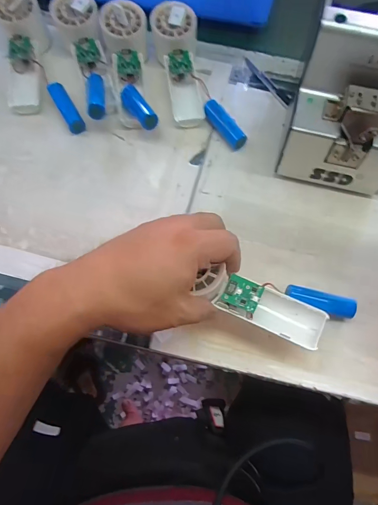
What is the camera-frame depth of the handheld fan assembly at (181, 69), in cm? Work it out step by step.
Edges: (171, 0), (234, 150)
True size across the line of sight: about 20.6 cm
Apparent size = sqrt((234 - 171)^2 + (150 - 0)^2) = 163 px
Focal length: about 330 px
Distance from the camera = focal length * true size / apparent size = 330 * 20.6 / 163 = 41.7 cm
